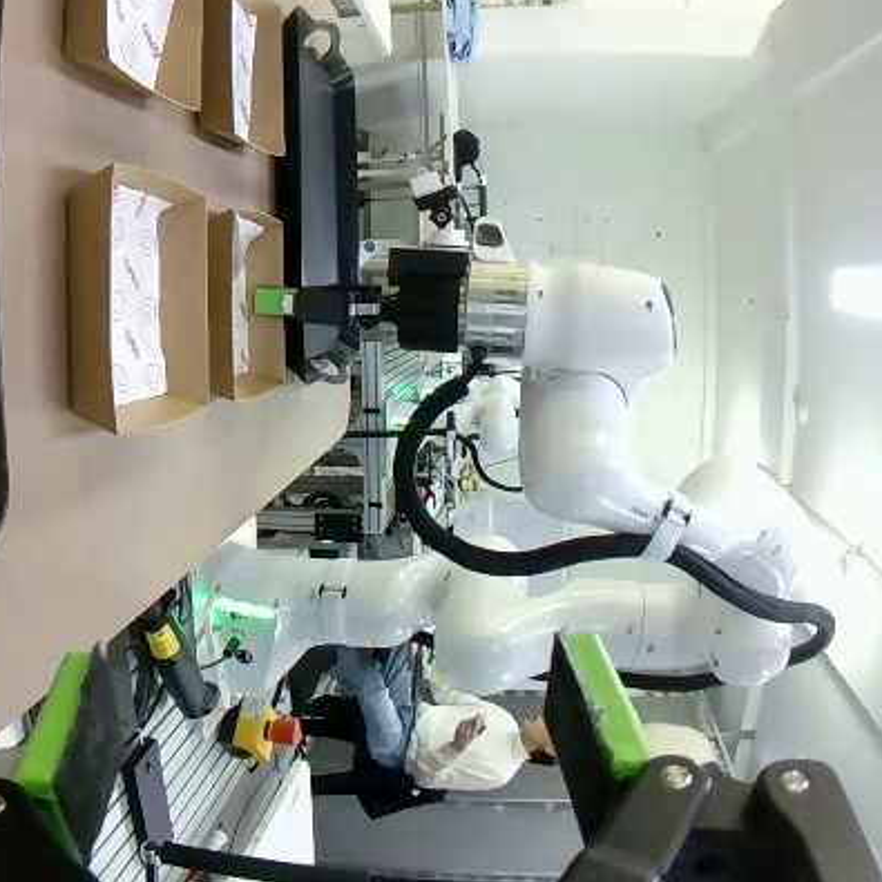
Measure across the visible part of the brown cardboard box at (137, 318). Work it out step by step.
True span ≈ 15.7 cm
Endpoints: (135, 168), (140, 429)
Span in the image = √((140 - 135)² + (429 - 168)²) = 261 px
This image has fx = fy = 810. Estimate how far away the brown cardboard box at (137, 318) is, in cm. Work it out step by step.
Depth = focal length × true span / span in the image = 810 × 15.7 / 261 = 48.7 cm
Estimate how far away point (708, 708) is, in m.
4.309
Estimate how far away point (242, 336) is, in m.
0.653
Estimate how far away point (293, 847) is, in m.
1.184
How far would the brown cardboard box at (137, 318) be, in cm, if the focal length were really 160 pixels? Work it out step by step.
Depth = focal length × true span / span in the image = 160 × 15.7 / 261 = 9.6 cm
